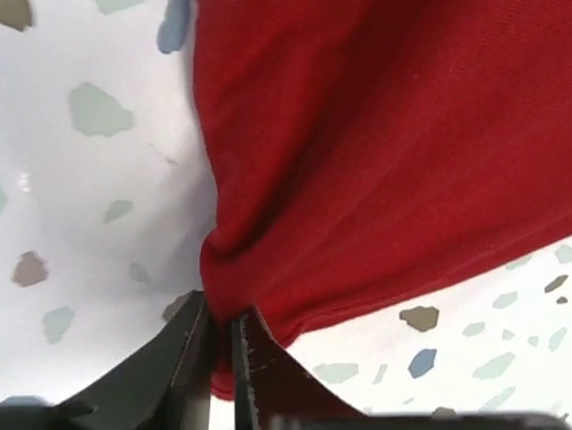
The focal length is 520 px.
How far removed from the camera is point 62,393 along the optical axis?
0.158 meters

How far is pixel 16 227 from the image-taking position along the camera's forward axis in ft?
0.411

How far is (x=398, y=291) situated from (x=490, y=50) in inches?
3.12

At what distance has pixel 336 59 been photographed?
13.0cm

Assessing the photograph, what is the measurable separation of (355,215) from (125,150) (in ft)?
0.214

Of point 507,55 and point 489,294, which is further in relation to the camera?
point 489,294

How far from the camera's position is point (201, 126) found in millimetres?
126

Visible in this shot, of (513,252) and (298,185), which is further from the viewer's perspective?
(513,252)

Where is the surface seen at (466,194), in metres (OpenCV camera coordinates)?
(0.055, -0.006, 0.164)

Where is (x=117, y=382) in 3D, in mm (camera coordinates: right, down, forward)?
(-27, 27, 82)

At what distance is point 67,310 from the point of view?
0.143m

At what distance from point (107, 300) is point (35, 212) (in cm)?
3.4

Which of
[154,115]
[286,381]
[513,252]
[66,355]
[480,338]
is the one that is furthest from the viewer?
[480,338]

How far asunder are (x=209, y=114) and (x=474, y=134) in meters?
0.076

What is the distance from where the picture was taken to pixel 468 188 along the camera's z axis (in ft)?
0.533

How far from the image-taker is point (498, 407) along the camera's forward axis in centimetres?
24.7

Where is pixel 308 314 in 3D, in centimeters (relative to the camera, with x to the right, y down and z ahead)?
(0.7, 3.2, 16.8)

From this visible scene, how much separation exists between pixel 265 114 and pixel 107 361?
9.1 centimetres

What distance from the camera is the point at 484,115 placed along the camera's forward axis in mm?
149

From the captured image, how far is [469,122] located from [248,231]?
0.225ft

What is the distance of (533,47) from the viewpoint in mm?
143

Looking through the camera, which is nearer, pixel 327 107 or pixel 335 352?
pixel 327 107

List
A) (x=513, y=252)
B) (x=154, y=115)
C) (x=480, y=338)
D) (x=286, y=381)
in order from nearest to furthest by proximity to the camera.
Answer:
1. (x=286, y=381)
2. (x=154, y=115)
3. (x=513, y=252)
4. (x=480, y=338)
